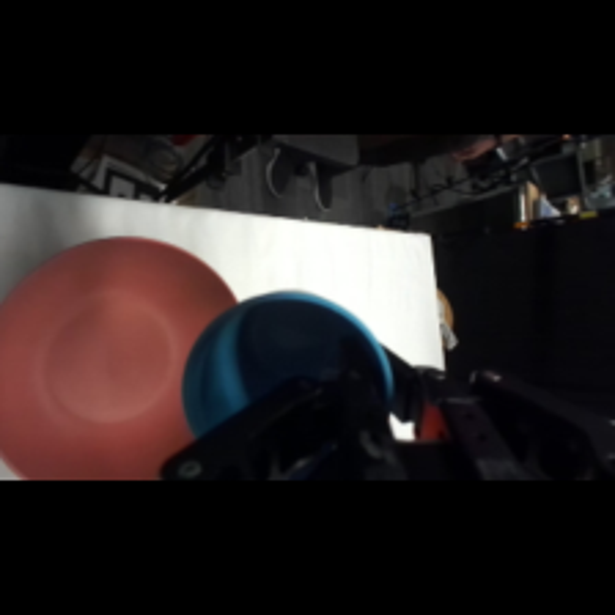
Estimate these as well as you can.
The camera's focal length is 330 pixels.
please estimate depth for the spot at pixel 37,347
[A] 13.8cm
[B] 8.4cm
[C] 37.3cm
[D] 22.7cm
[D] 22.7cm
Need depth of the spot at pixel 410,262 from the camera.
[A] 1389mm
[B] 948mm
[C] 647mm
[C] 647mm
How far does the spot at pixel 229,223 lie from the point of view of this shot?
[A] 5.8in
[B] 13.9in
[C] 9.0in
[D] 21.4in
[B] 13.9in
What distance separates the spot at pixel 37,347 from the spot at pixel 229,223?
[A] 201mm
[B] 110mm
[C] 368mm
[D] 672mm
[A] 201mm
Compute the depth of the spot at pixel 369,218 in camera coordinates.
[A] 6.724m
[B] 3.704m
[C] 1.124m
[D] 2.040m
[D] 2.040m
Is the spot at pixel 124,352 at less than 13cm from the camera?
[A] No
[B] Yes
[A] No
